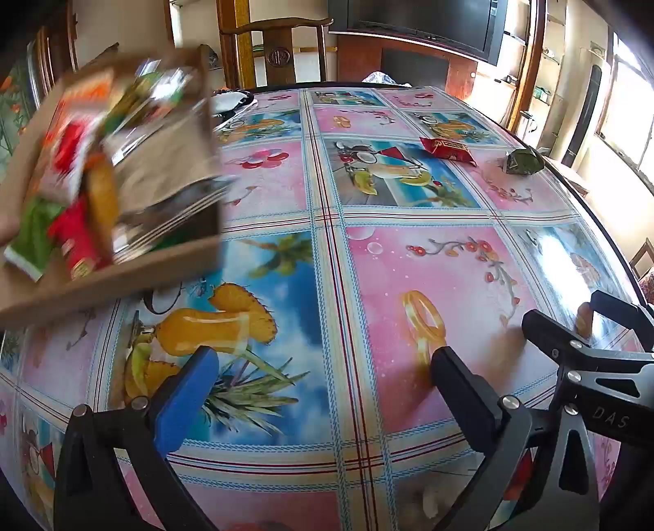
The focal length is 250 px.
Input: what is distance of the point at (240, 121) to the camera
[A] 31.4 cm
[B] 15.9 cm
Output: A
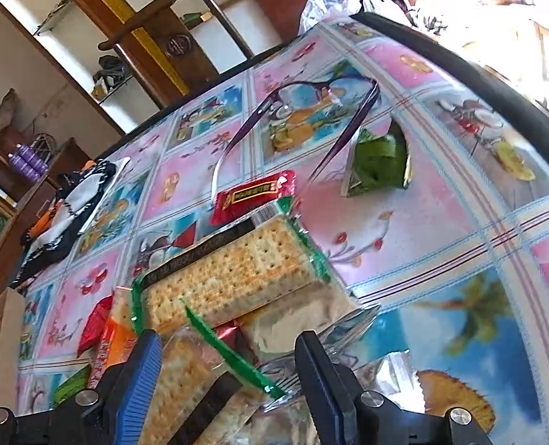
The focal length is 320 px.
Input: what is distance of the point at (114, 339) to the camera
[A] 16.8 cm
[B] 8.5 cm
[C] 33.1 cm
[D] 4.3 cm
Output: A
